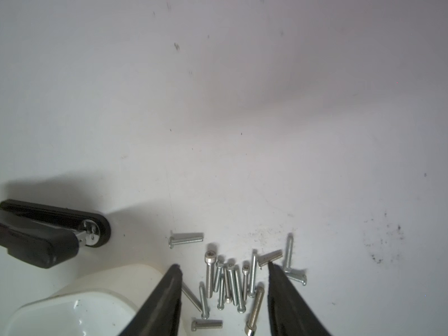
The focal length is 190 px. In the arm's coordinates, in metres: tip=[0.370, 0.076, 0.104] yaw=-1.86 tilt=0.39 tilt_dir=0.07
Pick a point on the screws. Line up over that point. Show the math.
Screws: pixel (230, 280)
Spot straight below the gripper: (234, 208)
Offset right in the image ≈ -0.003 m
Offset up in the image ≈ -0.073 m
Image right, in the arm's axes = (cos(yaw), sin(yaw)) = (cos(-1.86), sin(-1.86)) = (-0.285, -0.958)
Image up, in the arm's axes = (-sin(yaw), cos(yaw)) = (0.958, -0.285)
Move = offset right × image right + offset up × image up = -0.003 × (-0.285, -0.958) + (-0.073) × (0.958, -0.285) = (-0.069, 0.024) m
New position = tip + move = (0.370, 0.076) + (-0.069, 0.024) = (0.301, 0.100) m
Length of the move = √((-0.069)² + 0.024²) = 0.073 m
Lined up to begin with (within 0.02 m)? 0.073 ≥ 0.02, so no
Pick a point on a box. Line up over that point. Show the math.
Box: pixel (72, 315)
Spot straight below the gripper: (234, 208)
Offset right in the image ≈ -0.201 m
Offset up in the image ≈ -0.137 m
Image right, in the arm's axes = (cos(yaw), sin(yaw)) = (cos(-1.86), sin(-1.86)) = (-0.285, -0.958)
Image up, in the arm's axes = (-sin(yaw), cos(yaw)) = (0.958, -0.285)
Move = offset right × image right + offset up × image up = -0.201 × (-0.285, -0.958) + (-0.137) × (0.958, -0.285) = (-0.074, 0.232) m
New position = tip + move = (0.370, 0.076) + (-0.074, 0.232) = (0.296, 0.308) m
Length of the move = √((-0.074)² + 0.232²) = 0.244 m
Lined up to begin with (within 0.02 m)? 0.244 ≥ 0.02, so no
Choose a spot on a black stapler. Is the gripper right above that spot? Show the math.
Black stapler: pixel (37, 233)
Spot straight below the gripper: (234, 208)
Offset right in the image ≈ -0.184 m
Offset up in the image ≈ -0.017 m
Image right, in the arm's axes = (cos(yaw), sin(yaw)) = (cos(-1.86), sin(-1.86)) = (-0.285, -0.958)
Image up, in the arm's axes = (-sin(yaw), cos(yaw)) = (0.958, -0.285)
Move = offset right × image right + offset up × image up = -0.184 × (-0.285, -0.958) + (-0.017) × (0.958, -0.285) = (0.036, 0.181) m
New position = tip + move = (0.370, 0.076) + (0.036, 0.181) = (0.406, 0.257) m
Length of the move = √(0.036² + 0.181²) = 0.185 m
Lined up (within 0.02 m)? 0.185 ≥ 0.02, so no
